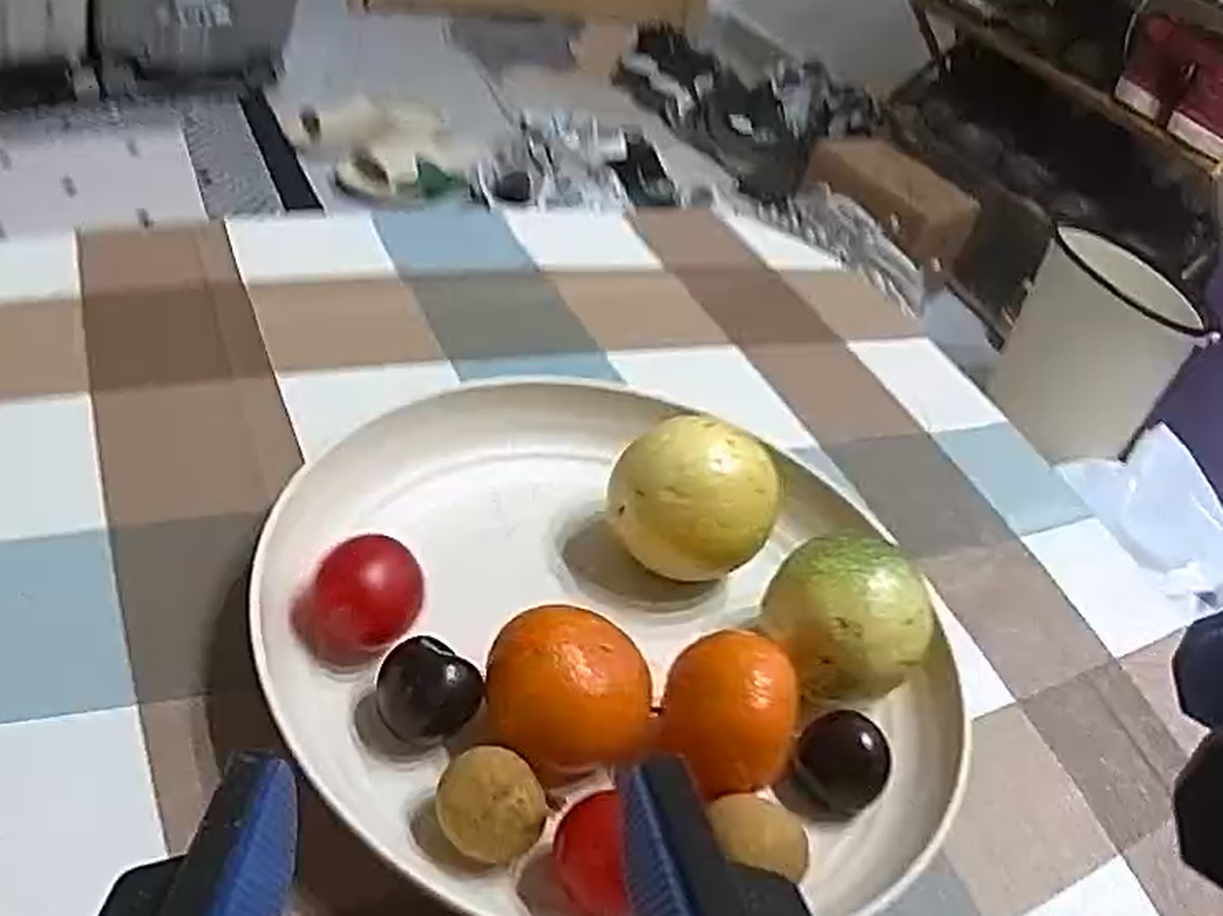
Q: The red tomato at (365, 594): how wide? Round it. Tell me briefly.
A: That'd be about 3 centimetres.
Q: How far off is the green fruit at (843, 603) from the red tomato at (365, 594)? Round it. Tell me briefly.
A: Best guess: 12 centimetres.
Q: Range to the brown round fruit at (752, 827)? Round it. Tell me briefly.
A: It's 21 centimetres away.
